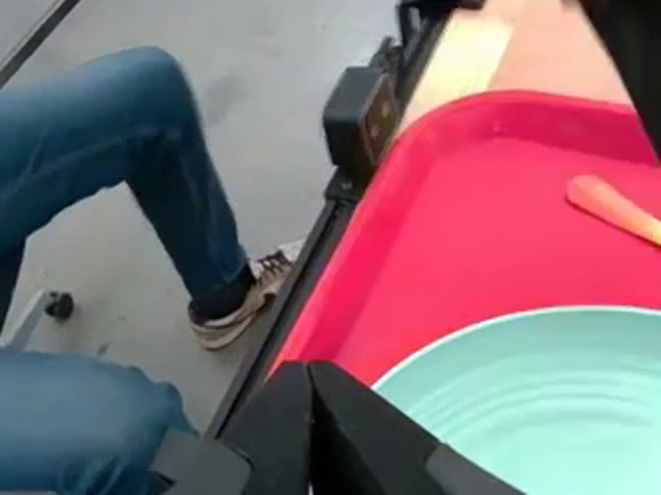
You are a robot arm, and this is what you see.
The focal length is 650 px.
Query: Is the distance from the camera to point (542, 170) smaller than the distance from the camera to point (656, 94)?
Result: No.
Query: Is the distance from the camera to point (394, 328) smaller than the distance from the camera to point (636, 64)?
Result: No.
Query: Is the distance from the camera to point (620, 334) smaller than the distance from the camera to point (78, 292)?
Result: Yes.
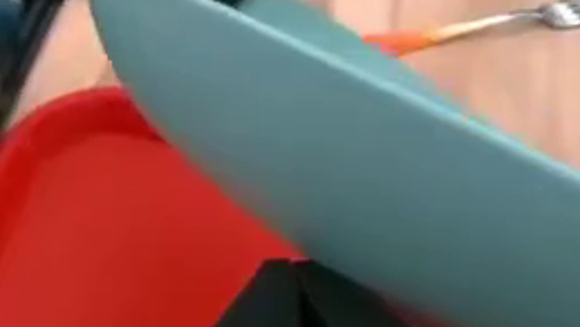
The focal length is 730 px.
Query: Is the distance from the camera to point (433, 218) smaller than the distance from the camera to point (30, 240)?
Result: Yes.
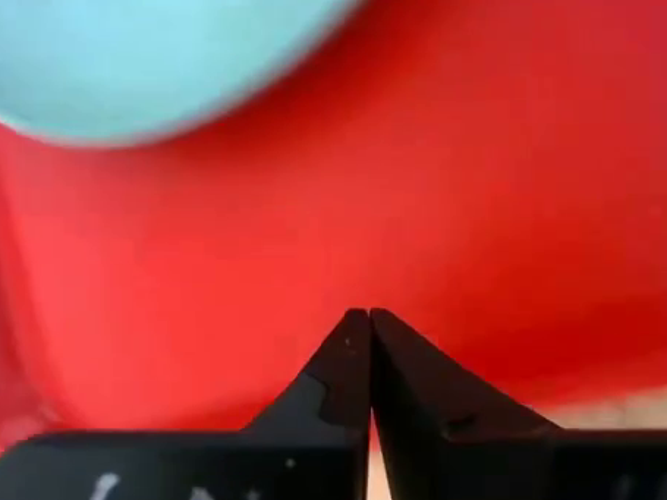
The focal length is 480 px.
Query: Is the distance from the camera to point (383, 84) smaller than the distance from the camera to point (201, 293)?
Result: Yes.
